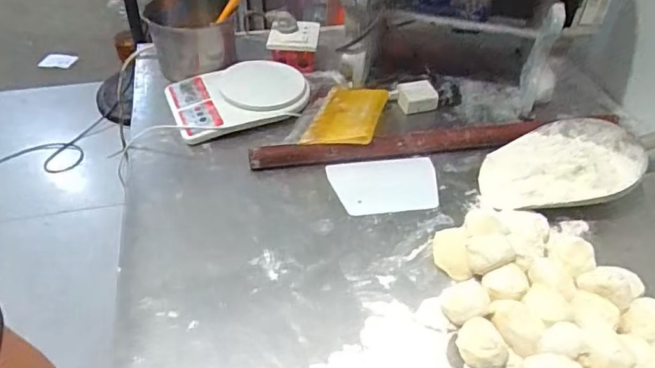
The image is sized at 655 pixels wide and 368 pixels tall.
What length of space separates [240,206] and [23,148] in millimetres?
1652

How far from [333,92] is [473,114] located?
234 mm

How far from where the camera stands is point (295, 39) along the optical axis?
89.2cm

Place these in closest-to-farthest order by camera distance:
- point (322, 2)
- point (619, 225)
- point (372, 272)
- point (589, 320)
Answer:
point (589, 320), point (372, 272), point (619, 225), point (322, 2)

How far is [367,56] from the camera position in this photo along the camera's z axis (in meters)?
0.838

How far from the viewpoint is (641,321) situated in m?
0.528

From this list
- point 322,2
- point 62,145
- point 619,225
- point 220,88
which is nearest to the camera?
point 619,225

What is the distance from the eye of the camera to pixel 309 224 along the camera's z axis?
0.655 meters

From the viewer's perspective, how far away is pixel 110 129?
1974 millimetres

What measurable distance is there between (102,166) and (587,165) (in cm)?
166.4

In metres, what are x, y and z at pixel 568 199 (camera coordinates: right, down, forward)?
(0.299, 0.019, 0.628)

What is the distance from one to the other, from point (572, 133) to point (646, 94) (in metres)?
0.196

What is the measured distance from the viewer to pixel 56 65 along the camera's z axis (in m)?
2.395

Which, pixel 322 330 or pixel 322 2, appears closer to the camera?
pixel 322 330

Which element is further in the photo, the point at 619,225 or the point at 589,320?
the point at 619,225

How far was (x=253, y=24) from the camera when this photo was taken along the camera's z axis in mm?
978

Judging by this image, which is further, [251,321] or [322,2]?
[322,2]

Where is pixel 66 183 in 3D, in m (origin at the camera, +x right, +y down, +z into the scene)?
(-0.963, -0.001, 1.868)

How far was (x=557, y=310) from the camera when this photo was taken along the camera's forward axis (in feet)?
1.733

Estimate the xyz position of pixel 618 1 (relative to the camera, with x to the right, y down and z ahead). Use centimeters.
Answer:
(46.0, -28.9, 80.1)

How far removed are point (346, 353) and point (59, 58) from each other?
2.346 metres

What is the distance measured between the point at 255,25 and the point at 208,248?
1.696ft

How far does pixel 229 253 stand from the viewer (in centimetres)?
62.8
